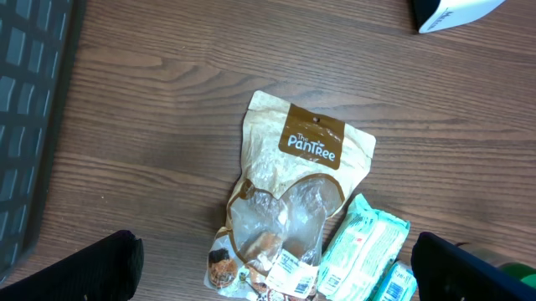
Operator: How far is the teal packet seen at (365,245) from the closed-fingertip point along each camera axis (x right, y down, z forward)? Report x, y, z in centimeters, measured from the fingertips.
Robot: 10.8, 7.1, 20.7
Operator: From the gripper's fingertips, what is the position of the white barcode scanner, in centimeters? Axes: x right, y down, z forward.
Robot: 18.3, -18.0, 19.1
